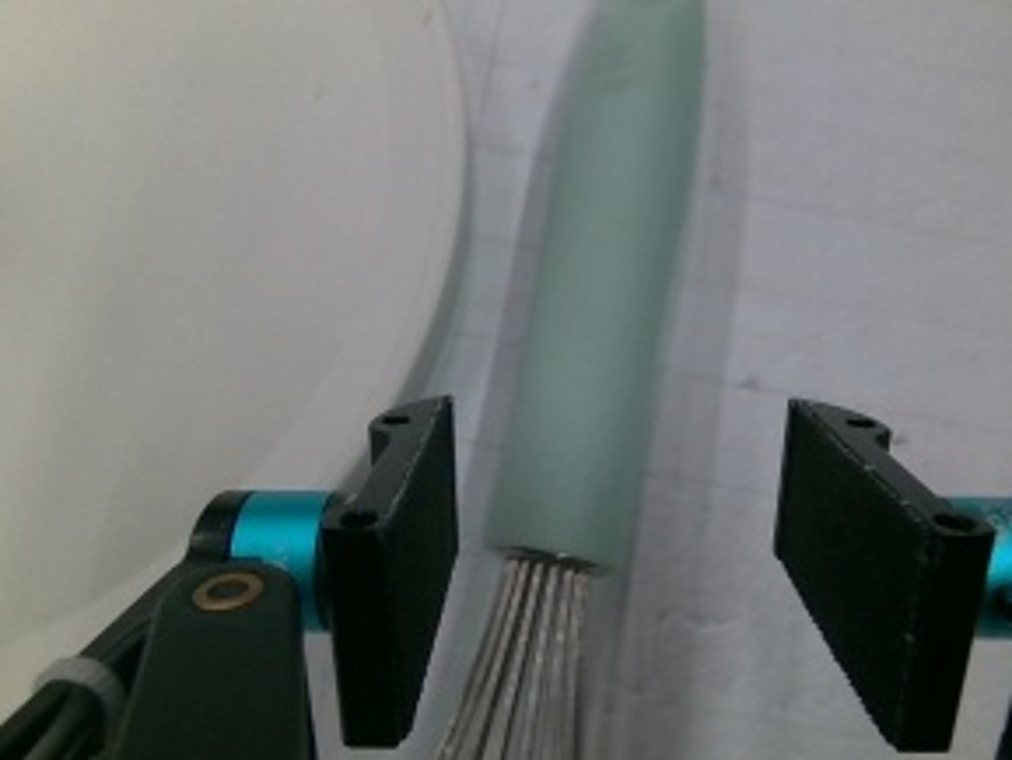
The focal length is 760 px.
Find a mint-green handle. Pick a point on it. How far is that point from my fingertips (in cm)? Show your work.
Where the fingertips would meet: at (611, 470), depth ~ 11.4 cm
Mint-green handle: at (565, 513), depth ~ 11.4 cm
Ahead = object depth - fingertip depth = 11.4 - 11.4 = 0.0 cm
Right of the fingertips ~ -0.7 cm
Down from the fingertips ~ 0.6 cm
Total distance = sqrt(ahead**2 + right**2 + down**2) = sqrt(0.0**2 + (-0.7)**2 + 0.6**2) = 0.9 cm
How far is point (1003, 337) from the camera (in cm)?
15.1
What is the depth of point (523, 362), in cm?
12.7
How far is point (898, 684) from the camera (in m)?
0.07
